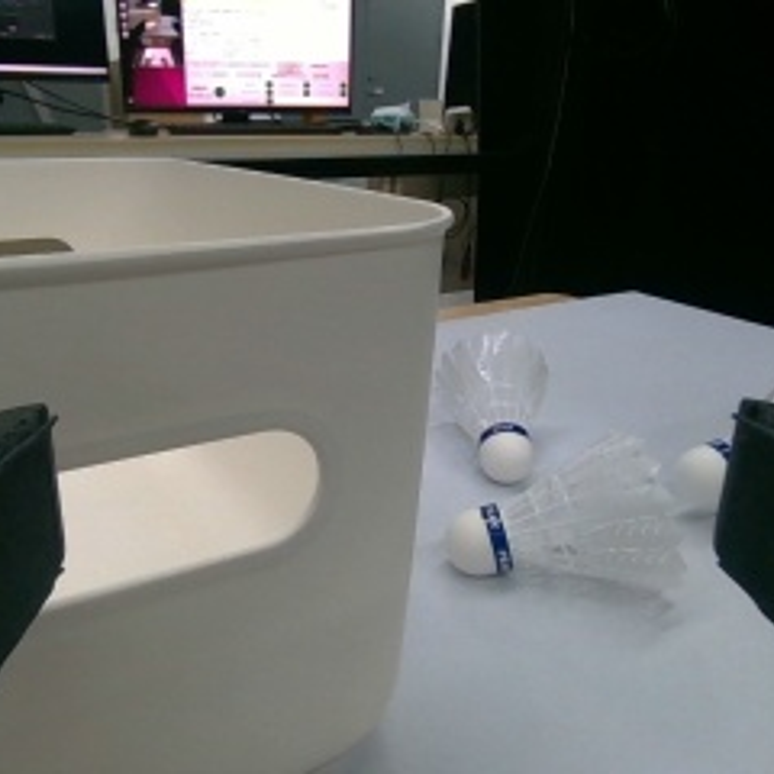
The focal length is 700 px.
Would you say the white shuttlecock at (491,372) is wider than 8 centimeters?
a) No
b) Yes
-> a
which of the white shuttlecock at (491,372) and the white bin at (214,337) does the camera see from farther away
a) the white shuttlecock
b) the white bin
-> a
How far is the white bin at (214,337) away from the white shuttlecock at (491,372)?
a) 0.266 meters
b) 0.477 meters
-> a
